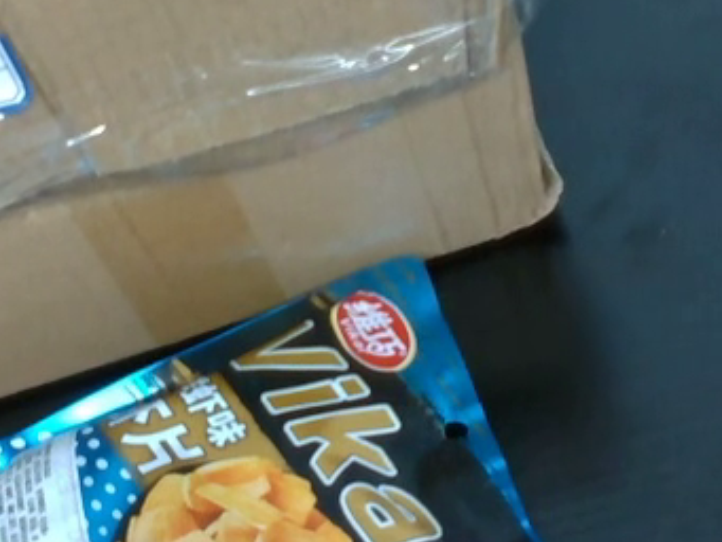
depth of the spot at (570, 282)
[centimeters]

Its depth is about 44.9cm.

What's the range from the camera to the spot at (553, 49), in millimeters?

Around 521mm.

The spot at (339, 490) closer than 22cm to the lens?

No

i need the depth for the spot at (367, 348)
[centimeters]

I'd estimate 42.6cm.

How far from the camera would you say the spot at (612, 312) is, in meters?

Around 0.437m.

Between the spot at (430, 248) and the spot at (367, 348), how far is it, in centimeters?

Roughly 5.1cm in a straight line.

